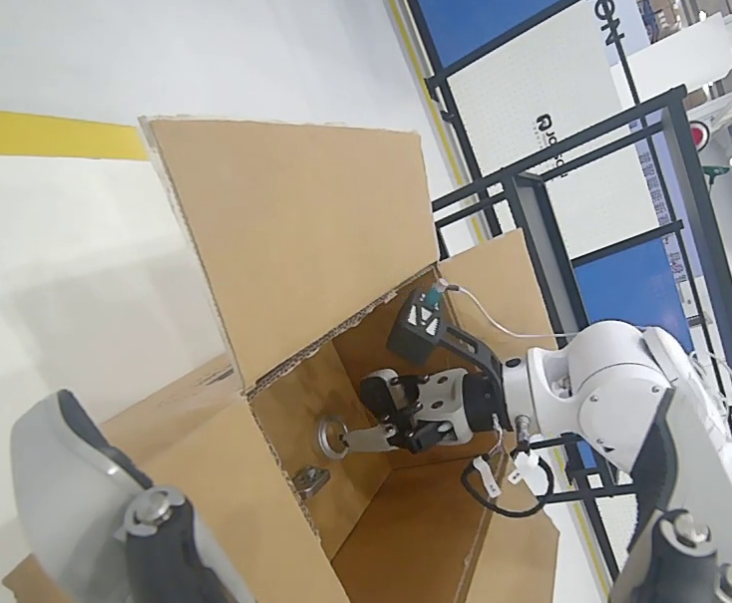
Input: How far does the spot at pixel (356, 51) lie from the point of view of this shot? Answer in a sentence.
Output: The distance from the camera to the spot at pixel (356, 51) is 257.7 cm.
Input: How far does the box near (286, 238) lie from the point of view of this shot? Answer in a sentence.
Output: The distance from the camera to the box near (286, 238) is 26.4 cm.
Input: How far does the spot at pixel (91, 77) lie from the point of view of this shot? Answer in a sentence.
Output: The distance from the camera to the spot at pixel (91, 77) is 125.2 cm.
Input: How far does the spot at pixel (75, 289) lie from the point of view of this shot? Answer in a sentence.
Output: The distance from the camera to the spot at pixel (75, 289) is 35.6 cm.
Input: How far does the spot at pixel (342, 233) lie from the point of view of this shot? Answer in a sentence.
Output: The distance from the camera to the spot at pixel (342, 233) is 31.0 cm.
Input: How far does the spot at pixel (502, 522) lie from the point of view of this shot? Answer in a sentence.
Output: The distance from the camera to the spot at pixel (502, 522) is 42.1 cm.
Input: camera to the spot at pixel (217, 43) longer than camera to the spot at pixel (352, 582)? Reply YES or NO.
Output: YES
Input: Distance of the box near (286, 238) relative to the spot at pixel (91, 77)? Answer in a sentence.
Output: The direct distance between the spot at pixel (91, 77) and the box near (286, 238) works out to 125.6 cm.
